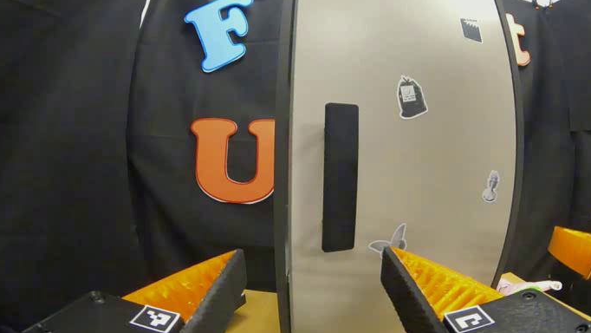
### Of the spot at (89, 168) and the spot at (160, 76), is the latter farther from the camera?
Yes

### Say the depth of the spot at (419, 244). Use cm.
33.8

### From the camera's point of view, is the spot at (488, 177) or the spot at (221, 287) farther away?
spot at (488, 177)

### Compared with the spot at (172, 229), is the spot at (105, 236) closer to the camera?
Yes

